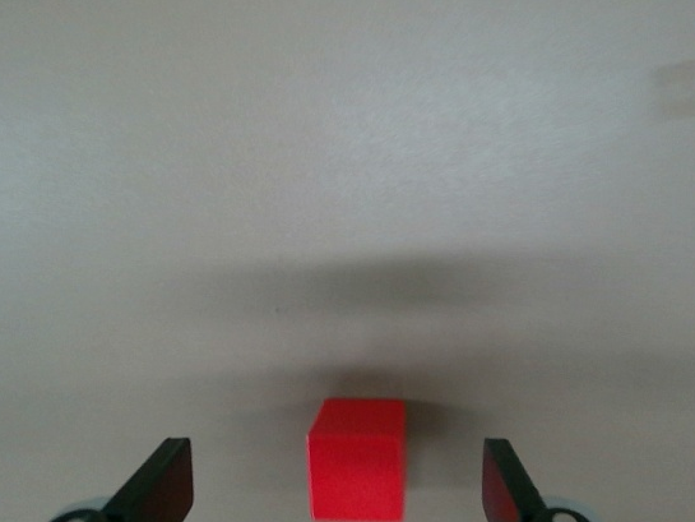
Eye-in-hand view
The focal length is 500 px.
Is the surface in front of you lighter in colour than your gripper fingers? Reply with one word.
Yes
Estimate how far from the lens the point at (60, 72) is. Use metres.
About 0.296 meters.
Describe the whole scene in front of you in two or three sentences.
A red block sits on a plain, pale grey surface near the bottom of the view, between two dark gripper fingers. Soft shadows fall across the surface behind the block, and the rest of the surface is mostly empty.
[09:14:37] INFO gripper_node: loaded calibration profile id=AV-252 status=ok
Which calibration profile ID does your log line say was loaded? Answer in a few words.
Profile AV-252
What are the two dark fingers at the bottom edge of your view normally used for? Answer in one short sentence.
They are used to grip and hold objects.
